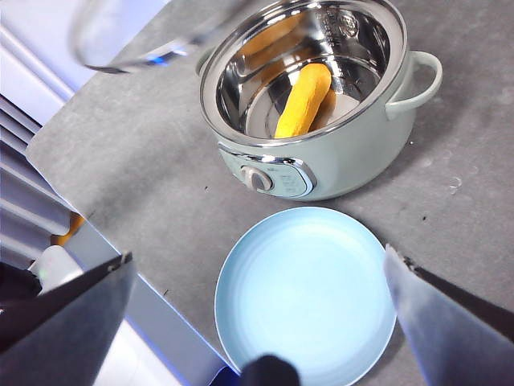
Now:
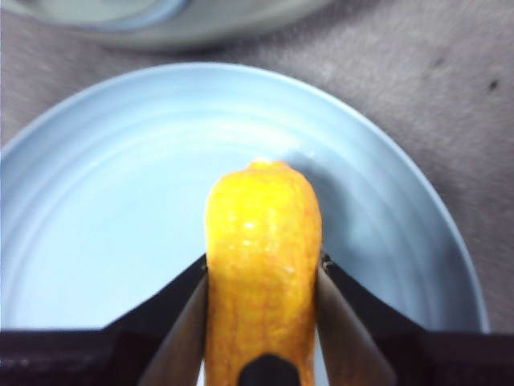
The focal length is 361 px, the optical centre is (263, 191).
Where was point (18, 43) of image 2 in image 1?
[244, 192]
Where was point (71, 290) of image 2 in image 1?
[262, 281]
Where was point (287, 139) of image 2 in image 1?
[341, 233]
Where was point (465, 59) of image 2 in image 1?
[414, 207]
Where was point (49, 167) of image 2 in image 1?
[258, 238]
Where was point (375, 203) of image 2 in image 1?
[371, 258]
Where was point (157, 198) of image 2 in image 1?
[294, 252]
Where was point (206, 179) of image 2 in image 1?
[312, 246]
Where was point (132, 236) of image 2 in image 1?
[284, 264]
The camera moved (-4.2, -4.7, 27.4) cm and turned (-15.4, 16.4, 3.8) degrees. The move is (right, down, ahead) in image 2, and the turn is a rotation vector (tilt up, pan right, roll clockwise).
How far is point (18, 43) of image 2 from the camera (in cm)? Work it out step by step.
In image 1: (244, 192)
Lens distortion: small
Without the rotation = (244, 192) rotated by (15.4, -16.4, -3.8) degrees = (129, 94)
Parallax in x = 129 - 18 = 111 px
Pixels from centre = 129 - 263 = -134 px
Depth = (focal length * move right - pixels from centre * move ahead) / parallax = (361 * (-4.2) - (-134) * 27.4) / 111 = (-1516.2 - (-3671.6)) / 111 = 2155.4 / 111 = 19.4 cm
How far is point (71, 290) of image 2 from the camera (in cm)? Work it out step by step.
In image 1: (262, 281)
Lens distortion: small
Without the rotation = (262, 281) rotated by (15.4, -16.4, -3.8) degrees = (160, 187)
Parallax in y = 187 - 290 = -103 px
Pixels from centre = 187 - 191 = -4 px
Depth = (focal length * move down - pixels from centre * move ahead) / parallax = (361 * (-4.7) - (-4) * 27.4) / (-103) = (-1696.7 - (-109.6)) / (-103) = -1587.1 / (-103) = 15.4 cm
